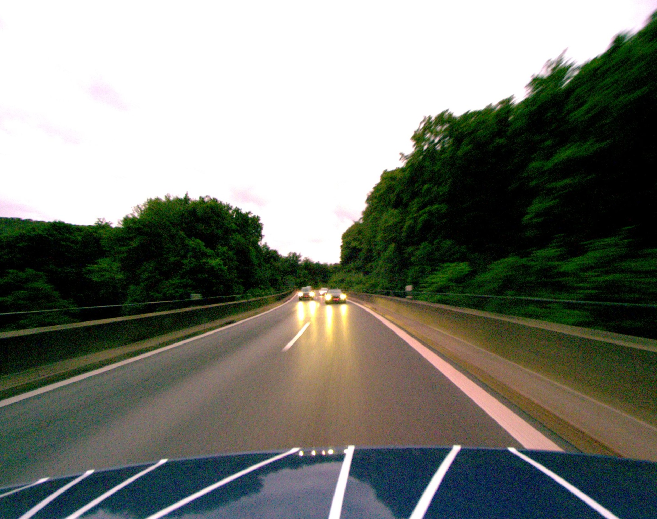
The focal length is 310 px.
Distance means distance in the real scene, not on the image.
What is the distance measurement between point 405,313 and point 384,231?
182ft

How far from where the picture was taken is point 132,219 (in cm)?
6205

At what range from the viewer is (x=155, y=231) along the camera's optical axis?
6366 cm

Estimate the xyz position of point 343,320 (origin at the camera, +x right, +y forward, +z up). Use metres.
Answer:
(0.76, 14.86, -2.96)

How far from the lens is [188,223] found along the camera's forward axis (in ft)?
213

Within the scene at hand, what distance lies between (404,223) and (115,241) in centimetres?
5304

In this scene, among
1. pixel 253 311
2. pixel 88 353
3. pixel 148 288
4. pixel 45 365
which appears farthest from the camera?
pixel 148 288

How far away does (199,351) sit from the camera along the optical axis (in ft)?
29.8

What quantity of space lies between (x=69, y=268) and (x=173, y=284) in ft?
133

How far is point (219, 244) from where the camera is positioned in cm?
6381

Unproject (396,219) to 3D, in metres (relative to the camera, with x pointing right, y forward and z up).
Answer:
(12.65, 57.89, 7.19)

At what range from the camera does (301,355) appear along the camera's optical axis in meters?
7.68

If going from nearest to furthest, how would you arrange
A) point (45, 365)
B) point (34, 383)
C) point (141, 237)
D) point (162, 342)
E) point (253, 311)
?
point (34, 383) < point (45, 365) < point (162, 342) < point (253, 311) < point (141, 237)

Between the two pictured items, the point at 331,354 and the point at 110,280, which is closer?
the point at 331,354

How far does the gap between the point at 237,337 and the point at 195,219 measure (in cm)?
6012

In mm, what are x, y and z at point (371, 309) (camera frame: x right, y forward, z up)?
(2883, 20340, -3362)

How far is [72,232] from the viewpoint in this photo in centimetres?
8445

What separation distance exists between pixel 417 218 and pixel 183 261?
1487 inches

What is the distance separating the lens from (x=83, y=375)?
6.63 meters

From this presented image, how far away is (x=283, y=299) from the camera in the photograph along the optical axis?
39.7 metres

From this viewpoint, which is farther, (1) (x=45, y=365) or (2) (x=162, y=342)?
(2) (x=162, y=342)

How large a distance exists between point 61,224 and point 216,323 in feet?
296

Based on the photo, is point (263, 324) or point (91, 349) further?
point (263, 324)
